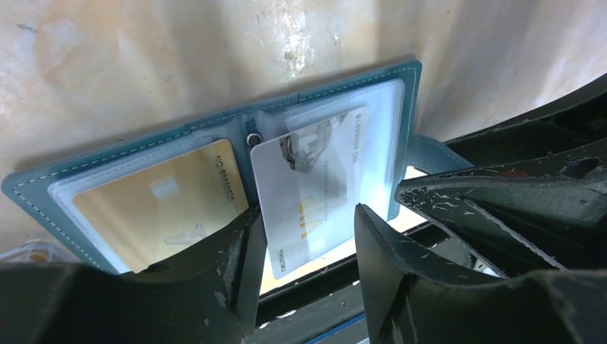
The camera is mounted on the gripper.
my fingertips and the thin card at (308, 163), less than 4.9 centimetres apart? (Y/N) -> Y.
